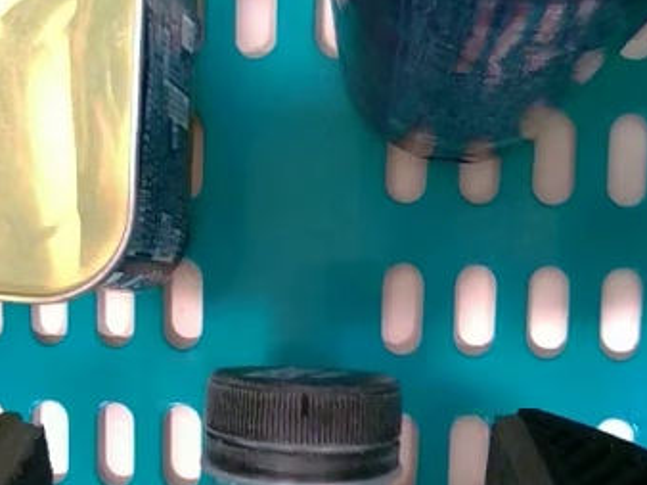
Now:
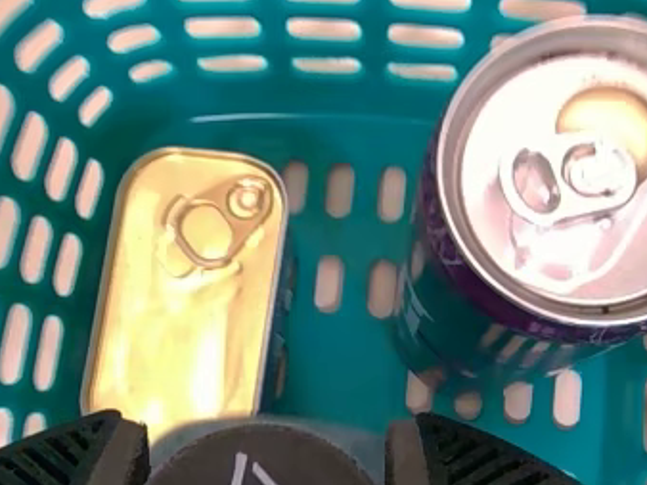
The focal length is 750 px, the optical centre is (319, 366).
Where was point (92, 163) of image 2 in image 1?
out of view
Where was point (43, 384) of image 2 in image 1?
out of view
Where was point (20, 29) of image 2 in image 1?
out of view
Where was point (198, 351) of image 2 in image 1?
[28, 111]
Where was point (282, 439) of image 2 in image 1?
moved
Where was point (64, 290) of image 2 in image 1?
out of view
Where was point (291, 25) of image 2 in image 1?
out of view
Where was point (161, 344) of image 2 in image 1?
out of view
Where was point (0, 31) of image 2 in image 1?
out of view
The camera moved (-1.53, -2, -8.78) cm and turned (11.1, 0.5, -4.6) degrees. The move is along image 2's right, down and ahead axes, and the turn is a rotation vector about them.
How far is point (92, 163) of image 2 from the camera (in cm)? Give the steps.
In image 1: out of view, so can't triangulate
Estimated depth ≈ 27.1 cm
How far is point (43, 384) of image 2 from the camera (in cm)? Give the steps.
In image 1: out of view, so can't triangulate
Estimated depth ≈ 25.6 cm
